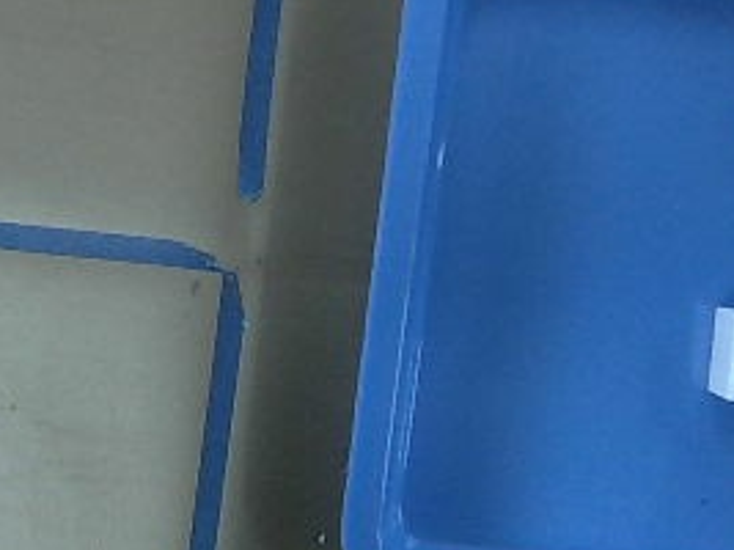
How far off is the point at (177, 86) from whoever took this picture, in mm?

467 millimetres

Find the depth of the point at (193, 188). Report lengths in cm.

47.1 centimetres

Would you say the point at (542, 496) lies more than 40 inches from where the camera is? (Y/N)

N

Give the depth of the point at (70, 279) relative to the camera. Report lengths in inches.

18.5 inches

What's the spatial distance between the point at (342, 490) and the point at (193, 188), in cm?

12.9 centimetres

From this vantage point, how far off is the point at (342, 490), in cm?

48.8 centimetres

